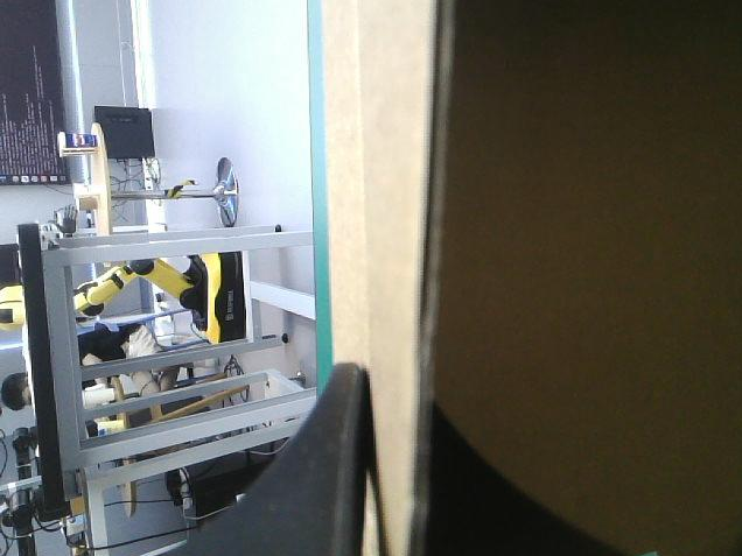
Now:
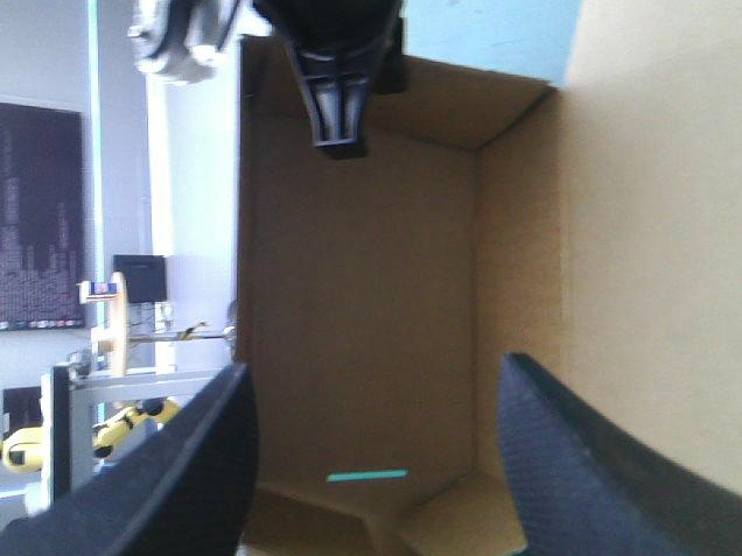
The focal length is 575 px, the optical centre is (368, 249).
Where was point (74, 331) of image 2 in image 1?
[57, 187]
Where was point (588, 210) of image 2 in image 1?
out of view
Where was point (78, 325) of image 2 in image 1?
[63, 181]
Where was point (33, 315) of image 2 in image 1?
[14, 169]
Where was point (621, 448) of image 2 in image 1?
on the gripper
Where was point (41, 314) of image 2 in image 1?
[22, 168]
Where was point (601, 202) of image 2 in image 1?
out of view
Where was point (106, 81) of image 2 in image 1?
out of view
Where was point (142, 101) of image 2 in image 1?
out of view
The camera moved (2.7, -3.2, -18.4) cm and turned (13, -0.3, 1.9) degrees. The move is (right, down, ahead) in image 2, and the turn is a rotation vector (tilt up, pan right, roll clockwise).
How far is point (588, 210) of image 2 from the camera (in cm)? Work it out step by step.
Match in image 1: out of view, so can't triangulate
Depth by eye ≈ 37.9 cm
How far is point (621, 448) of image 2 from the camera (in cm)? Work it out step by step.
Match in image 1: it moves with the camera, so can't triangulate
Depth by eye ≈ 8.2 cm
